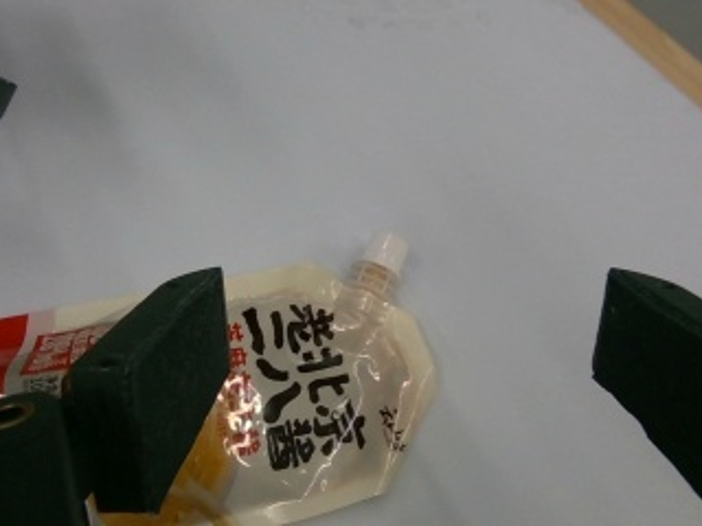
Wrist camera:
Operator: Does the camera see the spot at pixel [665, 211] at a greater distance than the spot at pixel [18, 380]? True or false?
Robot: True.
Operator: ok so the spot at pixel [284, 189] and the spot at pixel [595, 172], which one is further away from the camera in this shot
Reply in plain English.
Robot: The spot at pixel [595, 172] is further away.
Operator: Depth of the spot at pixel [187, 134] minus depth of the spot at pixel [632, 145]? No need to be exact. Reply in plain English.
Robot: Depth difference is -4 centimetres.
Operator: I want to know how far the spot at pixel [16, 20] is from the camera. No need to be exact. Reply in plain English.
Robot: Depth: 26 centimetres.
